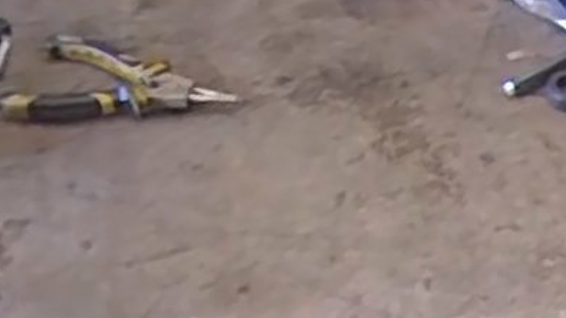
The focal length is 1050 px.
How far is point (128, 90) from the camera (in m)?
0.696
